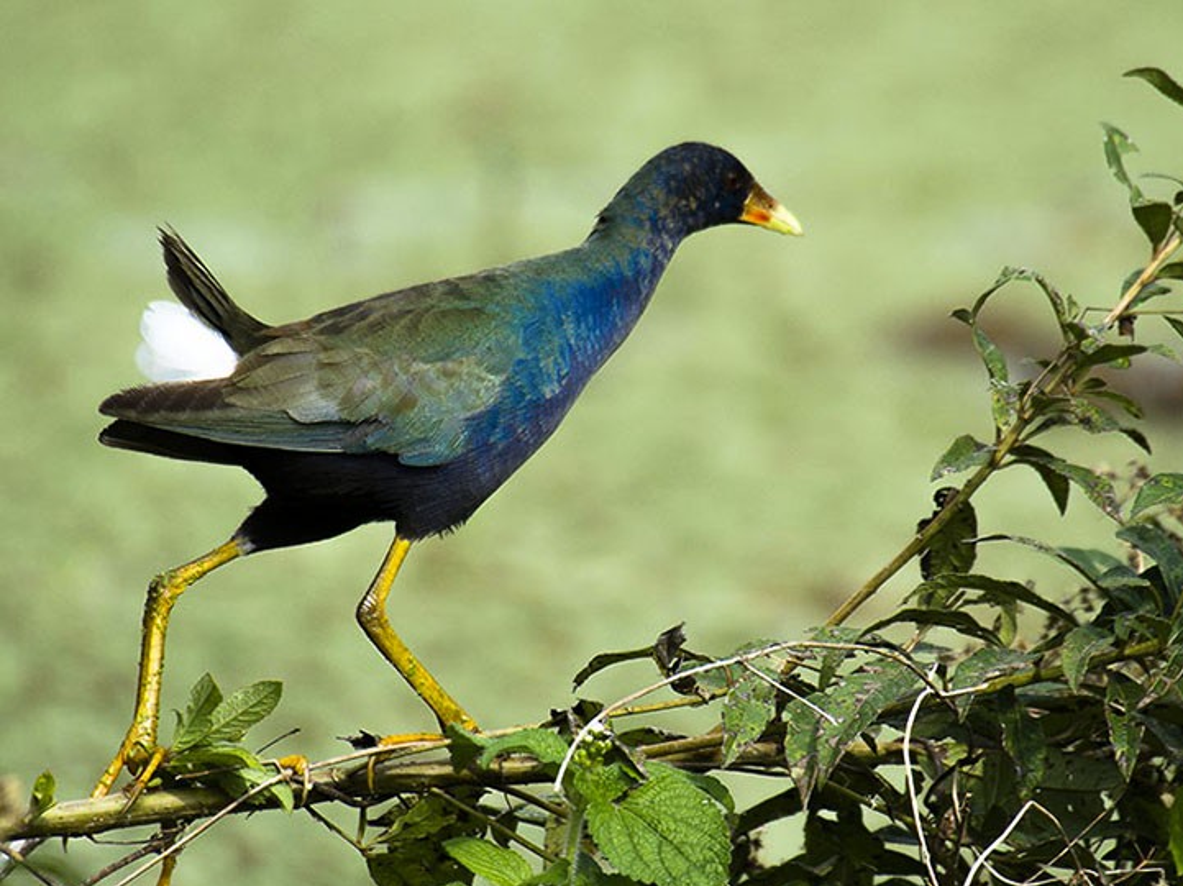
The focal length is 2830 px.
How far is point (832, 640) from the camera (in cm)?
103.0
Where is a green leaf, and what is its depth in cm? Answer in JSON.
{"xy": [842, 724], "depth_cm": 98.5}
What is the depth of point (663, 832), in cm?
97.3
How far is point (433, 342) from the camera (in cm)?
118.9
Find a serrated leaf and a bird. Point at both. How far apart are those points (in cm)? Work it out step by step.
Serrated leaf: at (665, 834), depth ≈ 97.3 cm
Bird: at (399, 394), depth ≈ 117.8 cm
Difference across the image ≈ 19.3 cm
Depth difference = 117.8 - 97.3 = 20.5 cm
Total distance = √(difference across the image² + depth difference²) = √(19.3² + 20.5²) = 28.2 cm
